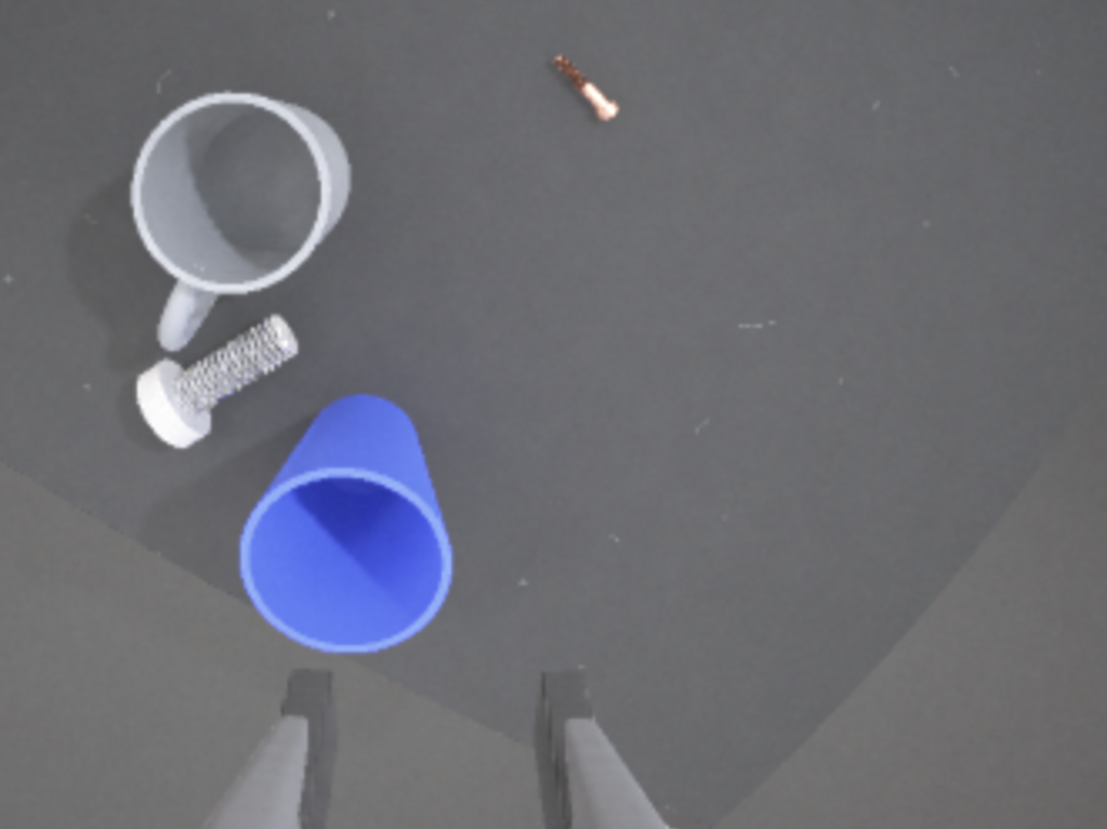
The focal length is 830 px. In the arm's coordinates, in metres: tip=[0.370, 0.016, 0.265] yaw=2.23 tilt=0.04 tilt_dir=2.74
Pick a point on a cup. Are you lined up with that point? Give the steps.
Cup: at (349, 533)
Going straight down, the gripper lands at: (420, 321)
Offset right in the picture ≈ -0.032 m
Offset up in the picture ≈ -0.085 m
Picture right, in the arm's axes = (cos(yaw), sin(yaw)) = (cos(2.23), sin(2.23)) = (-0.612, 0.790)
Picture up, in the arm's axes = (-sin(yaw), cos(yaw)) = (-0.790, -0.612)
Move = offset right × picture right + offset up × picture up = -0.032 × (-0.612, 0.790) + (-0.085) × (-0.790, -0.612) = (0.087, 0.027) m
New position = tip + move = (0.370, 0.016) + (0.087, 0.027) = (0.457, 0.043) m
Distance to move = √(0.087² + 0.027²) = 0.091 m
Lined up (within 0.02 m)? 0.091 ≥ 0.02, so no
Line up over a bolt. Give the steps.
Bolt: at (212, 379)
Going straight down, the gripper lands at: (420, 321)
Offset right in the picture ≈ -0.089 m
Offset up in the picture ≈ -0.017 m
Picture right, in the arm's axes = (cos(yaw), sin(yaw)) = (cos(2.23), sin(2.23)) = (-0.612, 0.790)
Picture up, in the arm's axes = (-sin(yaw), cos(yaw)) = (-0.790, -0.612)
Move = offset right × picture right + offset up × picture up = -0.089 × (-0.612, 0.790) + (-0.017) × (-0.790, -0.612) = (0.068, -0.060) m
New position = tip + move = (0.370, 0.016) + (0.068, -0.060) = (0.438, -0.044) m
Distance to move = √(0.068² + (-0.060)²) = 0.091 m
Already lined up (within 0.02 m)? 0.091 ≥ 0.02, so no
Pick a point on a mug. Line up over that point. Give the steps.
Mug: at (235, 198)
Going straight down, the gripper lands at: (420, 321)
Offset right in the picture ≈ -0.079 m
Offset up in the picture ≈ 0.056 m
Picture right, in the arm's axes = (cos(yaw), sin(yaw)) = (cos(2.23), sin(2.23)) = (-0.612, 0.790)
Picture up, in the arm's axes = (-sin(yaw), cos(yaw)) = (-0.790, -0.612)
Move = offset right × picture right + offset up × picture up = -0.079 × (-0.612, 0.790) + 0.056 × (-0.790, -0.612) = (0.004, -0.097) m
New position = tip + move = (0.370, 0.016) + (0.004, -0.097) = (0.374, -0.081) m
Distance to move = √(0.004² + (-0.097)²) = 0.097 m
Already lined up (within 0.02 m)? 0.097 ≥ 0.02, so no
